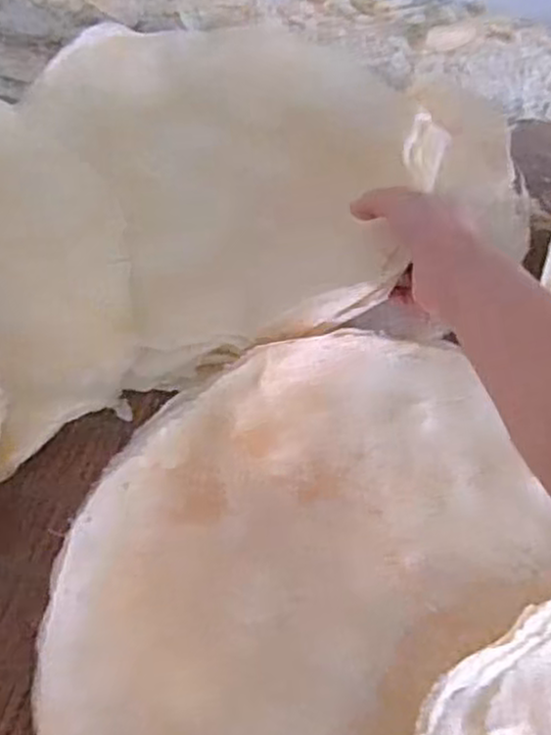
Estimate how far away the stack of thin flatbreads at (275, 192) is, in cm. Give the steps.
Opposite edges: (123, 244), (500, 109)
Actual size ≈ 31.0 cm
Size in the image = sqrt((500 - 123)^2 + (244 - 109)^2) = 400 px
Focal length ≈ 750 px
Depth = focal length * actual size / size in the image = 750 * 31.0 / 400 = 58.1 cm
